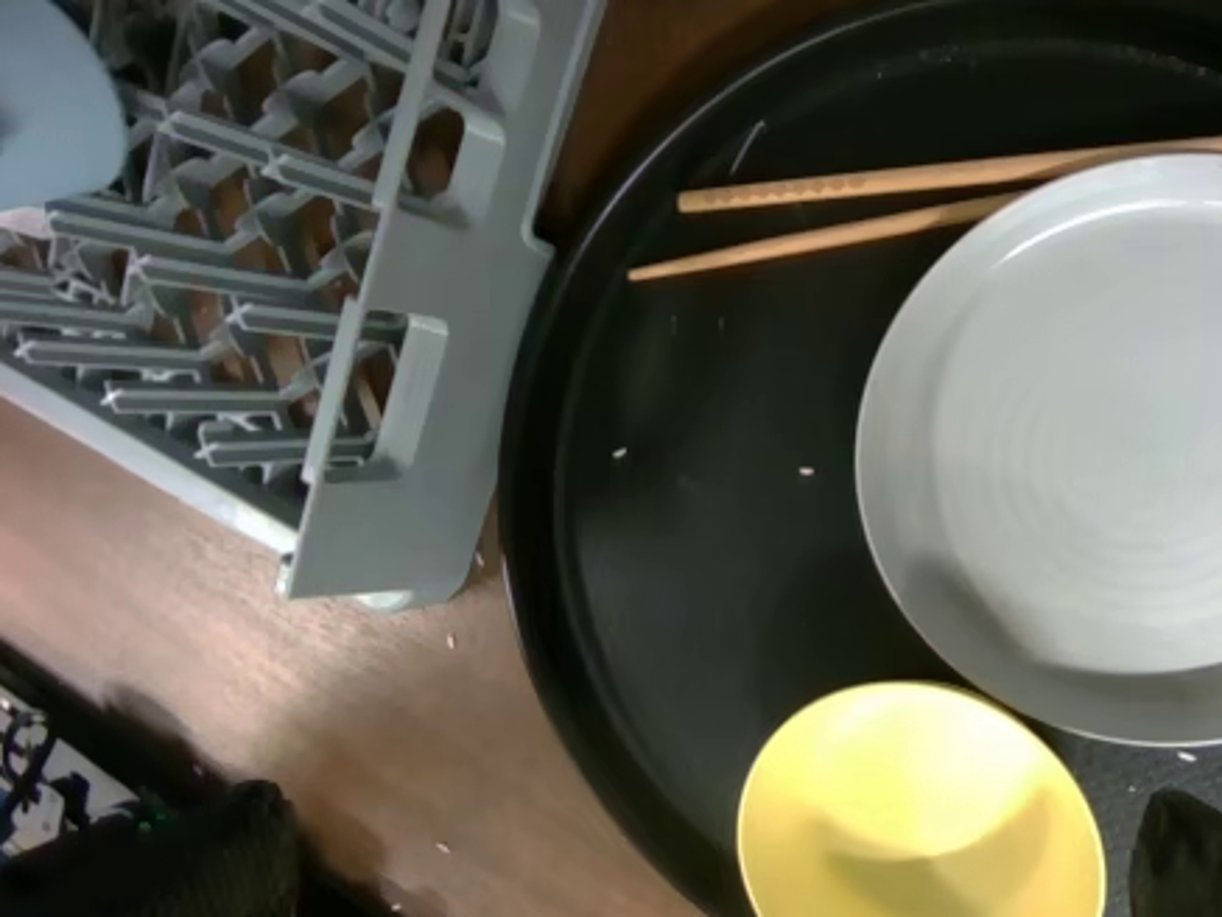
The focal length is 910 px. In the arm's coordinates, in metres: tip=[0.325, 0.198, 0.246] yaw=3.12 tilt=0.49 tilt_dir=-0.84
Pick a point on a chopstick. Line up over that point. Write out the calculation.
Chopstick: at (1030, 166)
Spot straight below the gripper: (949, 548)
Error right in the image: about 0.024 m
Error up in the image: about 0.130 m
Image right, in the arm's axes = (cos(yaw), sin(yaw)) = (cos(3.12), sin(3.12)) = (-1.000, 0.022)
Image up, in the arm's axes = (-sin(yaw), cos(yaw)) = (-0.022, -1.000)
Move = error right * image right + error up * image up = 0.024 * (-1.000, 0.022) + 0.130 * (-0.022, -1.000) = (-0.027, -0.129) m
New position = tip + move = (0.325, 0.198) + (-0.027, -0.129) = (0.298, 0.069) m
Distance to move = sqrt((-0.027)^2 + (-0.129)^2) = 0.132 m
Already lined up (within 0.02 m)? 0.132 >= 0.02, so no
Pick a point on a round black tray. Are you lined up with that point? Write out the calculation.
Round black tray: at (706, 610)
Spot straight below the gripper: (949, 548)
Error right in the image: about -0.096 m
Error up in the image: about -0.031 m
Image right, in the arm's axes = (cos(yaw), sin(yaw)) = (cos(3.12), sin(3.12)) = (-1.000, 0.022)
Image up, in the arm's axes = (-sin(yaw), cos(yaw)) = (-0.022, -1.000)
Move = error right * image right + error up * image up = -0.096 * (-1.000, 0.022) + (-0.031) * (-0.022, -1.000) = (0.097, 0.029) m
New position = tip + move = (0.325, 0.198) + (0.097, 0.029) = (0.422, 0.227) m
Distance to move = sqrt(0.097^2 + 0.029^2) = 0.101 m
Lined up (within 0.02 m)? 0.101 >= 0.02, so no
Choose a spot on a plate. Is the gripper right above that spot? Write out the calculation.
Plate: at (1184, 417)
Spot straight below the gripper: (949, 548)
Error right in the image: about 0.074 m
Error up in the image: about 0.048 m
Image right, in the arm's axes = (cos(yaw), sin(yaw)) = (cos(3.12), sin(3.12)) = (-1.000, 0.022)
Image up, in the arm's axes = (-sin(yaw), cos(yaw)) = (-0.022, -1.000)
Move = error right * image right + error up * image up = 0.074 * (-1.000, 0.022) + 0.048 * (-0.022, -1.000) = (-0.075, -0.046) m
New position = tip + move = (0.325, 0.198) + (-0.075, -0.046) = (0.250, 0.152) m
Distance to move = sqrt((-0.075)^2 + (-0.046)^2) = 0.088 m
Lined up (within 0.02 m)? 0.088 >= 0.02, so no
